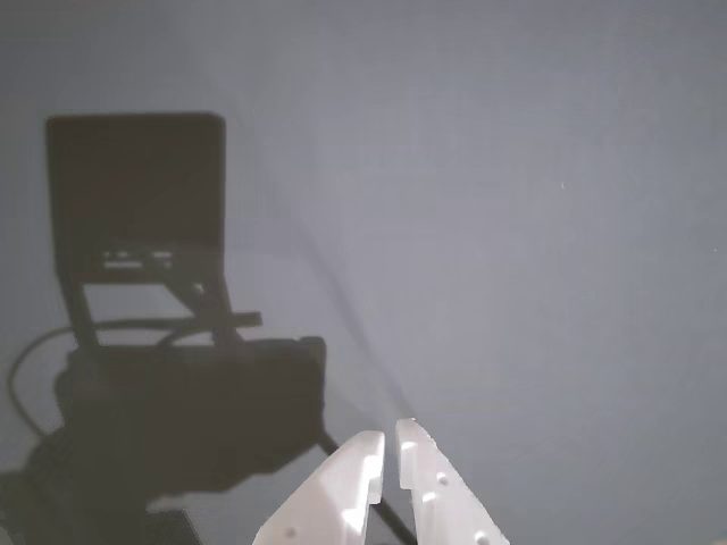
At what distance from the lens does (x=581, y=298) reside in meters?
0.17

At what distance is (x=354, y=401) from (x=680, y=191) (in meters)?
0.11

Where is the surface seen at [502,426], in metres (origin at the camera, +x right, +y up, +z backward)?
(0.027, -0.045, -0.174)

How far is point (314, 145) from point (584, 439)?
11.4cm

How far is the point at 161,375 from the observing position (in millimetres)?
178

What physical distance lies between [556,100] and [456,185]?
36 millimetres

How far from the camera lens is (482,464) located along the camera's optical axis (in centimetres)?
17.6

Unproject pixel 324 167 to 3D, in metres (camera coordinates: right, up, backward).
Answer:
(-0.022, 0.027, -0.163)

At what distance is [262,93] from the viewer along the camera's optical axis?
0.525ft

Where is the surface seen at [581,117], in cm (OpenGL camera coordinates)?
(4.6, 4.1, -15.7)

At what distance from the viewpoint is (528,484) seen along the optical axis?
0.18 m

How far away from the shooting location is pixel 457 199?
0.536 feet

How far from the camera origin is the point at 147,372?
178 millimetres

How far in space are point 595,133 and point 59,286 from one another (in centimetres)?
17.2

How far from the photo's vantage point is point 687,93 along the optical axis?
15.4cm

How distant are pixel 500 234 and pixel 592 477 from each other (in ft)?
0.27

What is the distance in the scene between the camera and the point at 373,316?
17.0cm

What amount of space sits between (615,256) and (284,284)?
9.1cm
